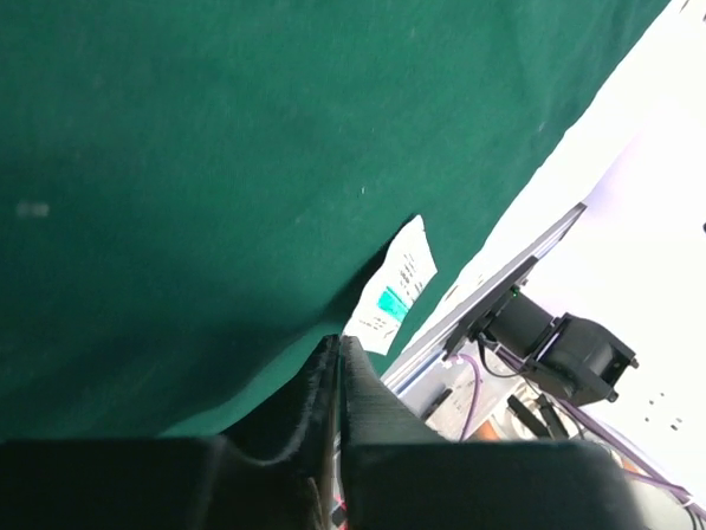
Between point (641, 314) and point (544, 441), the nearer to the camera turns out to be point (544, 441).
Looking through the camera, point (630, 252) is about 70.2 centimetres away.
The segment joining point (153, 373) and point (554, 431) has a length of 157.2 centimetres.
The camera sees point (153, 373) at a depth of 9.7 centimetres.
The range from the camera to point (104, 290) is 7.2 centimetres.
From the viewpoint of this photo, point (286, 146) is 8.1 centimetres away.
